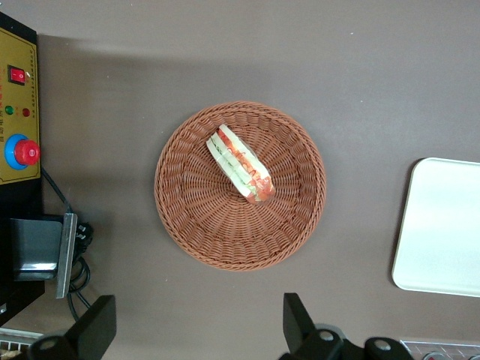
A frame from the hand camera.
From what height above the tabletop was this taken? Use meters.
0.55
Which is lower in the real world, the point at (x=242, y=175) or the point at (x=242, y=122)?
point at (x=242, y=122)
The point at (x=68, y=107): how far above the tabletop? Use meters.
0.00
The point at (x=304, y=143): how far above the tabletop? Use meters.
0.06
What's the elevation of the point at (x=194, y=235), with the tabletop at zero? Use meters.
0.03
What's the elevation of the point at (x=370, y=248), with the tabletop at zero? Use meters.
0.00
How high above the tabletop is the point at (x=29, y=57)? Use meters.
0.03
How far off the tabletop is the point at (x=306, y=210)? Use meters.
0.04
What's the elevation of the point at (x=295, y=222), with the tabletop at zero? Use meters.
0.03
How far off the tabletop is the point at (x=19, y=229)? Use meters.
0.09
